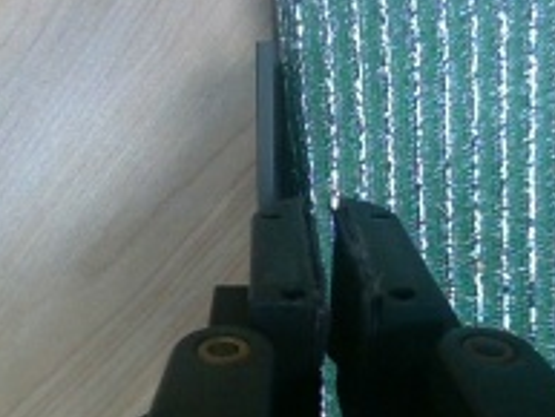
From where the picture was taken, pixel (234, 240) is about 161 millimeters away.
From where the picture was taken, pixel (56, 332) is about 167 millimeters away.
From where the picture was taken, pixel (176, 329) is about 165 millimeters away.
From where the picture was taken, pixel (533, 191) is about 128 millimeters away.
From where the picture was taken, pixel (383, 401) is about 79 millimeters away.
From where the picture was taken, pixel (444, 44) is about 125 millimeters away.
